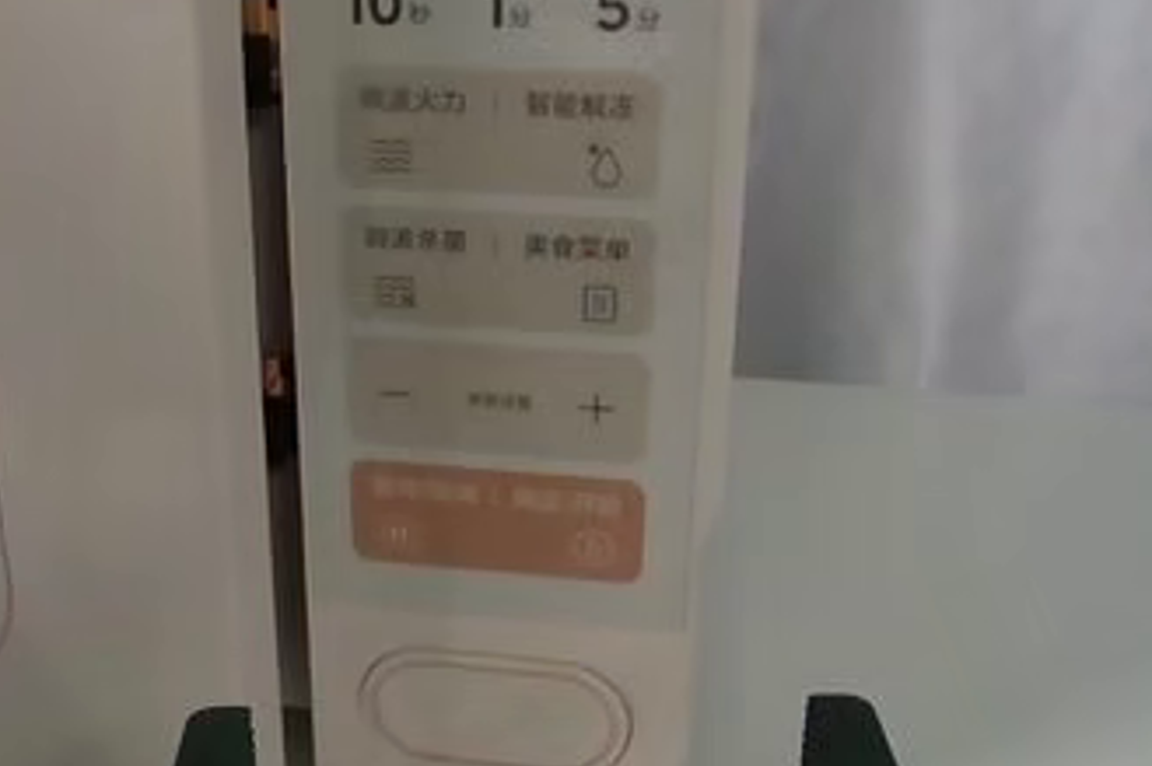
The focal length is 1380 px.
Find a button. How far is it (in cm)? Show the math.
Position in the image: (446, 704)
Edge pixels: (360, 697), (629, 725)
Apparent size = sqrt((629 - 360)**2 + (725 - 697)**2) = 270 px
Actual size ~ 5.7 cm
Distance = focal length * actual size / apparent size = 1380 * 5.7 / 270 = 29.1 cm
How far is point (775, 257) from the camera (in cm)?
62.2
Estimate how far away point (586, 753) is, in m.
0.291
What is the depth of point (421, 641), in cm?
28.7
